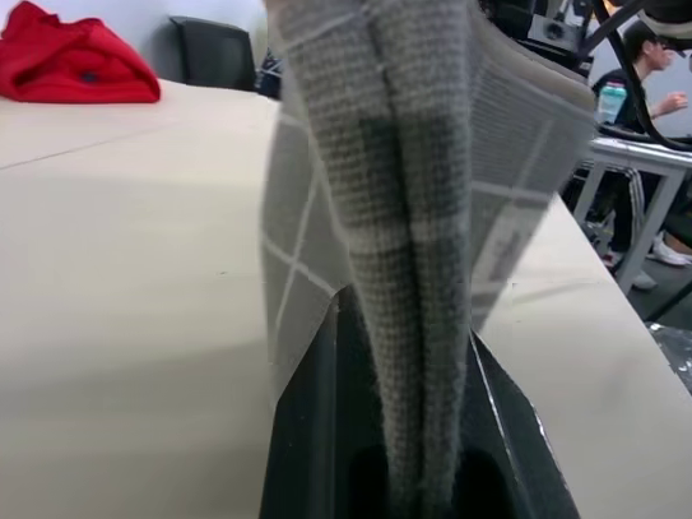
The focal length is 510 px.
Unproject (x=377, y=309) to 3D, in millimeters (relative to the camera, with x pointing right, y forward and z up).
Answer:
(4, 62, -6)

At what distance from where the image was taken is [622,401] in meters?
0.23

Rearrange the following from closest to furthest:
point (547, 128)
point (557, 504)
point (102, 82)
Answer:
point (557, 504), point (547, 128), point (102, 82)

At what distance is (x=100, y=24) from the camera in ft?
1.86

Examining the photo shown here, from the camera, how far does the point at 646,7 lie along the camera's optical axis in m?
0.24

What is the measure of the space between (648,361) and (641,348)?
12 millimetres

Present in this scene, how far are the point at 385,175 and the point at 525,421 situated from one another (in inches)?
1.44

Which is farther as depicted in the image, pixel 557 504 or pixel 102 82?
pixel 102 82

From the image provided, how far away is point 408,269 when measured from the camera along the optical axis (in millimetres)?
61

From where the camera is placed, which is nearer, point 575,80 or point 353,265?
point 353,265

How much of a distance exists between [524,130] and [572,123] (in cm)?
1.8

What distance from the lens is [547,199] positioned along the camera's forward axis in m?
0.14

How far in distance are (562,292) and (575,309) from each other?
1.9cm

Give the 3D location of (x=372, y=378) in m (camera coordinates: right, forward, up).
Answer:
(0.004, 0.068, -0.016)

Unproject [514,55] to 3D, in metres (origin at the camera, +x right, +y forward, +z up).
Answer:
(0.033, 0.098, 0.040)

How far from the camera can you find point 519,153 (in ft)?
0.37

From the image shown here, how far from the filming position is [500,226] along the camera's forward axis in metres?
0.13

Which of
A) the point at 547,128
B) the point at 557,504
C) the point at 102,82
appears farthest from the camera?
the point at 102,82

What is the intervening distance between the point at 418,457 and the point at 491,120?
71 millimetres

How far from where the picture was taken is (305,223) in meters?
0.11

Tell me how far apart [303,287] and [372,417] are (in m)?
0.06

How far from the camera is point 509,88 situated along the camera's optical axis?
101mm

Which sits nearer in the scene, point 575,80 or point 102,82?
point 575,80
